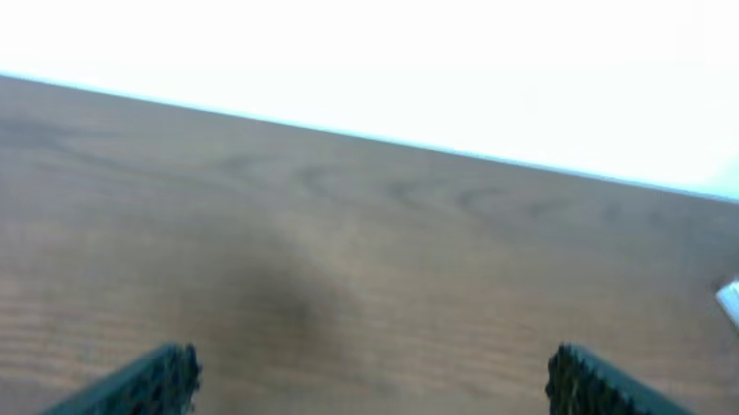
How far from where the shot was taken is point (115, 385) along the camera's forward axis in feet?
0.23

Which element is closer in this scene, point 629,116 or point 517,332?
point 517,332

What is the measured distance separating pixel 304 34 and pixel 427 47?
14.2cm

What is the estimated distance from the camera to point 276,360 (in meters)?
0.35

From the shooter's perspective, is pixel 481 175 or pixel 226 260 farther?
pixel 481 175

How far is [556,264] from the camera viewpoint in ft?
1.70

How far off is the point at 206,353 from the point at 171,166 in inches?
8.60

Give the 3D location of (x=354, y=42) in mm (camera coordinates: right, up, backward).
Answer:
(-17, 189, -489)

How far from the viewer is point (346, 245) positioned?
17.74 inches

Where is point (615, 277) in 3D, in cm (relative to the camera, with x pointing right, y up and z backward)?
(31.4, -8.9, -53.3)

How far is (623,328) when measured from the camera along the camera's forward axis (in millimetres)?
477

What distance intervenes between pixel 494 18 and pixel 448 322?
0.34 metres

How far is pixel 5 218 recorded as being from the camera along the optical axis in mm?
370

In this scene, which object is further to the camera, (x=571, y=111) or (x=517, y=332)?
(x=571, y=111)

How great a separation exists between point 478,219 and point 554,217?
0.13 meters

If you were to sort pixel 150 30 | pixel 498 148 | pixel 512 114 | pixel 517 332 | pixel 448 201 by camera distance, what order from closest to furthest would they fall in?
pixel 517 332
pixel 150 30
pixel 448 201
pixel 512 114
pixel 498 148

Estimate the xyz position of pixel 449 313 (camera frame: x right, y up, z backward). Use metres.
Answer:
(0.082, -0.108, -0.427)

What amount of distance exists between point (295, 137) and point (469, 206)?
24.0 centimetres

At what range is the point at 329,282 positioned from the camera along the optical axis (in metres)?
0.41

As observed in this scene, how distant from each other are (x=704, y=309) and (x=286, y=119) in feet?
1.96

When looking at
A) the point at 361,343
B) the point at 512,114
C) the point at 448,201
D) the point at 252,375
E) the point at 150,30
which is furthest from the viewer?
the point at 512,114

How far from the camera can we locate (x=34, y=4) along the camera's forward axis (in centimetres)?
43.7

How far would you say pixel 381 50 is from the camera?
1.636 feet
